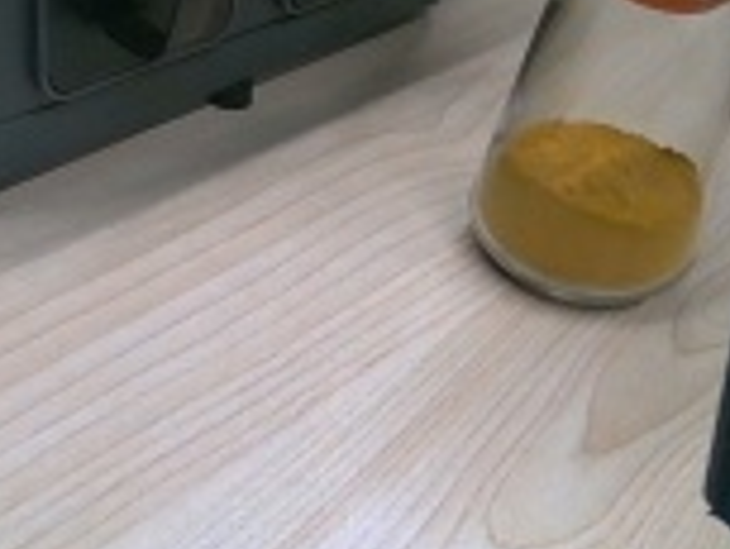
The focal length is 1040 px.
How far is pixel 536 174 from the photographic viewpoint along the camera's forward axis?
35.1 cm

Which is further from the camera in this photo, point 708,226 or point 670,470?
point 708,226

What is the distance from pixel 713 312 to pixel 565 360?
65 millimetres

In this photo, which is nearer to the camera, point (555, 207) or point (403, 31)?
point (555, 207)

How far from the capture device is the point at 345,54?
0.525 meters

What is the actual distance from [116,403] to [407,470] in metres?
0.086

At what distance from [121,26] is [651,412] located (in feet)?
0.710

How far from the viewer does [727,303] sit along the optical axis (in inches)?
15.97

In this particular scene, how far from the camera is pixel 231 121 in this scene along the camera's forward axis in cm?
44.6

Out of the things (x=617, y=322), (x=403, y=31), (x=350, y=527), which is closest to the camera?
(x=350, y=527)

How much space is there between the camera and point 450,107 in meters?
0.500

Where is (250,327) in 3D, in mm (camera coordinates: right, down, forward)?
(-38, 17, 342)

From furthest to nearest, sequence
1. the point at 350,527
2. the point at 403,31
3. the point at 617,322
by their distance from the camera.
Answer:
the point at 403,31 > the point at 617,322 > the point at 350,527

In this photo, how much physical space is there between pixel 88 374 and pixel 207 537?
0.068 meters

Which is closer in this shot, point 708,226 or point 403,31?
point 708,226

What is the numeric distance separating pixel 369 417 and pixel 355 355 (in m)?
0.028

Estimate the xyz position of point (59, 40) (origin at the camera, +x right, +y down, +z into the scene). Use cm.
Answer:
(-10.6, -8.2, 34.7)

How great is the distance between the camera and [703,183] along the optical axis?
35.2 cm

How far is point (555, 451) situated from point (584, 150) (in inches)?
3.61

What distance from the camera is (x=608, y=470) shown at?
32.6cm

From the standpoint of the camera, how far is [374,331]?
35.5 cm

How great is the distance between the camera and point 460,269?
39.3 cm

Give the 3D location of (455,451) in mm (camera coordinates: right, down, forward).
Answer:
(25, 52, 319)
